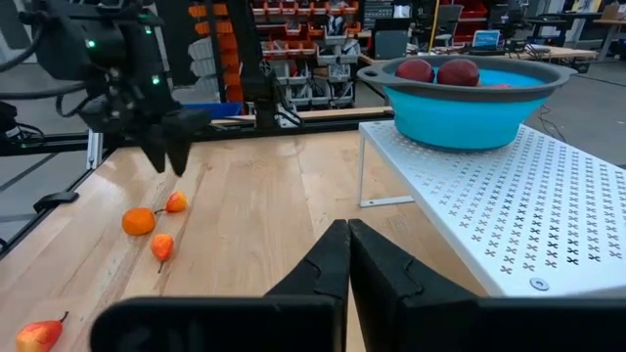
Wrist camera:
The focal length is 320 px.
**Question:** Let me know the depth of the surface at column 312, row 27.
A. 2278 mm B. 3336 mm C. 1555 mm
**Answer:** A. 2278 mm

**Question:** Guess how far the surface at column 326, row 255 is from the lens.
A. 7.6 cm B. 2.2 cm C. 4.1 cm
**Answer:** A. 7.6 cm

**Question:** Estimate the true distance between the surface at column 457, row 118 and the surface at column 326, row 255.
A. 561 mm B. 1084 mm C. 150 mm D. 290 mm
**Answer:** D. 290 mm

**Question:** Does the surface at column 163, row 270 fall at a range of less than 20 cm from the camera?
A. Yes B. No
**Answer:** B. No

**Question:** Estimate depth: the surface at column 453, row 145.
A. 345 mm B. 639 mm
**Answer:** A. 345 mm

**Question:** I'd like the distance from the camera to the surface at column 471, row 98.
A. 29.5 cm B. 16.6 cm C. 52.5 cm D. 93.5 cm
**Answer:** A. 29.5 cm

